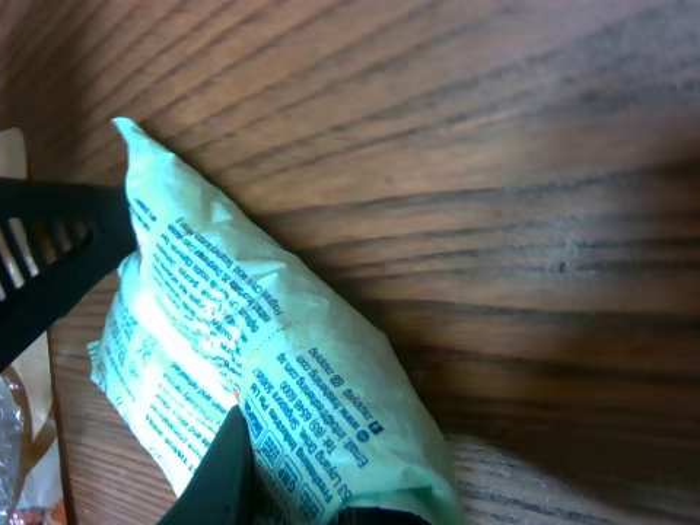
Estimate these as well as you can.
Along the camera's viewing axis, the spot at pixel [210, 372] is 10.0 centimeters out.
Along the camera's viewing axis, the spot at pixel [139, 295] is 12.1 centimeters out.
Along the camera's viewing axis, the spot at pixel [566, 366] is 8.7 centimeters out.
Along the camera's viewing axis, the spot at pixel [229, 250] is 9.6 centimeters out.
